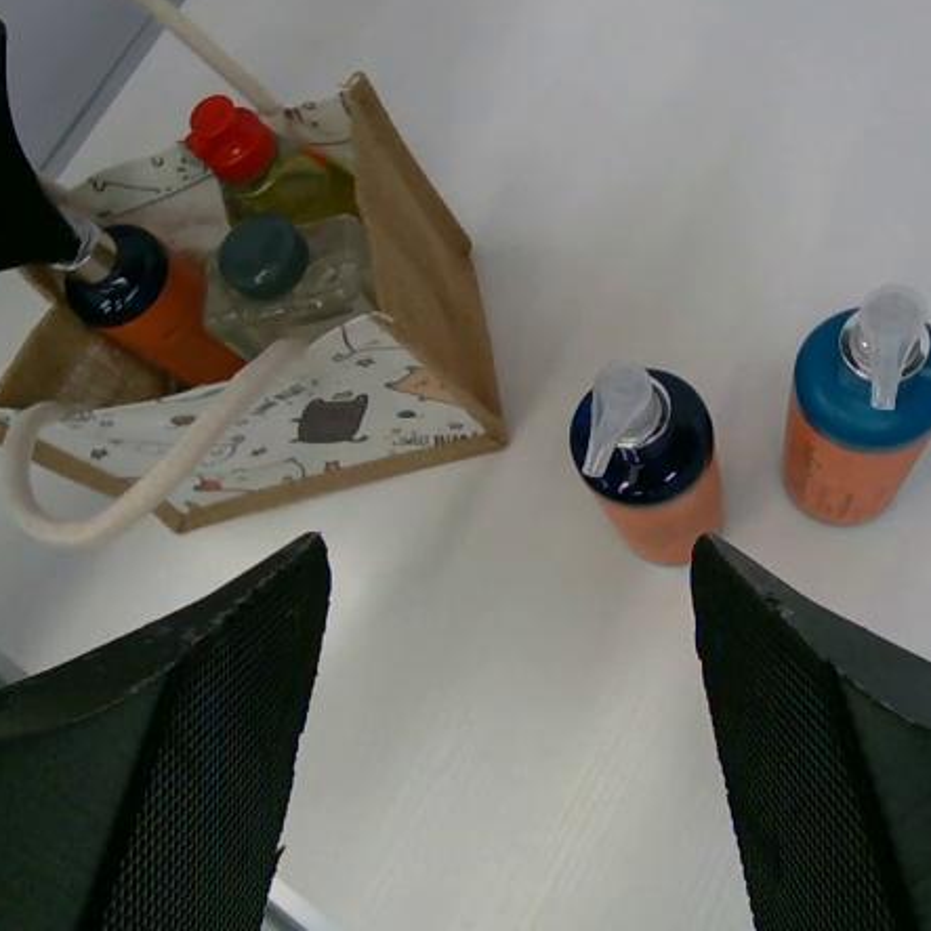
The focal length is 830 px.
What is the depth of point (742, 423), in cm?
44.3
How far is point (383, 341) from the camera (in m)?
0.364
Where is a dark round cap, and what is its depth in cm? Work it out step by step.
Pixel: (263, 253)
Endpoints: (233, 287), (294, 226)
Size in the image = √((294 - 233)² + (287 - 226)²) = 86 px
True size ≈ 3.5 cm
Depth = focal length · true size / size in the image = 830 · 3.5 / 86 = 33.8 cm
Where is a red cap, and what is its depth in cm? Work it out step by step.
Pixel: (230, 141)
Endpoints: (206, 163), (255, 114)
Size in the image = √((255 - 206)² + (163 - 114)²) = 69 px
True size ≈ 2.8 cm
Depth = focal length · true size / size in the image = 830 · 2.8 / 69 = 33.7 cm
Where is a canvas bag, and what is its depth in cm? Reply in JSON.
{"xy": [394, 394], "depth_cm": 41.9}
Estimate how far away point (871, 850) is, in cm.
7.3
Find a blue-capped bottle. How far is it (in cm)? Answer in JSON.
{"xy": [875, 379], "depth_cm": 25.7}
